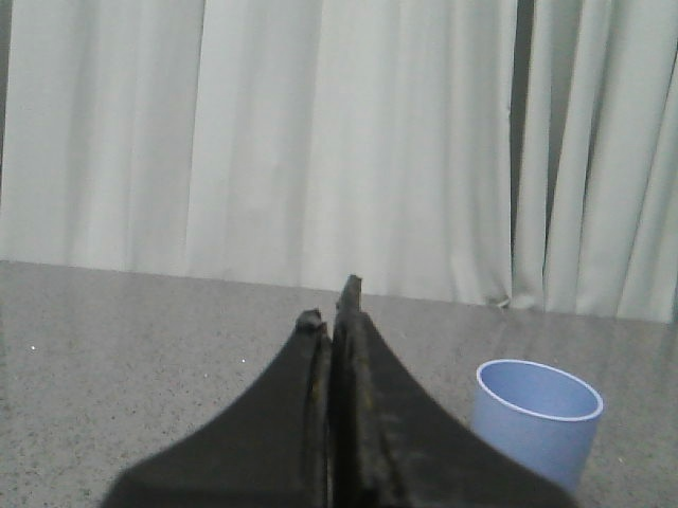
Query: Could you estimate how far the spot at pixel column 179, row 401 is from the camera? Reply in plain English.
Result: I'd say 18.7 inches.
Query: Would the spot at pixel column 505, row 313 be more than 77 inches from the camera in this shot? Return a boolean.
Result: False
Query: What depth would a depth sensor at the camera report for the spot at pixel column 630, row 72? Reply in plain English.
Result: Approximately 30.6 inches.
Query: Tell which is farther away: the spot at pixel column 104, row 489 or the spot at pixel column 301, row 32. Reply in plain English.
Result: The spot at pixel column 301, row 32 is more distant.
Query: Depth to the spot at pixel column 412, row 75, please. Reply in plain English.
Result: Maybe 30.3 inches.
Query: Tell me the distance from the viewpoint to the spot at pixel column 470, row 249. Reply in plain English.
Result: Estimated at 32.8 inches.
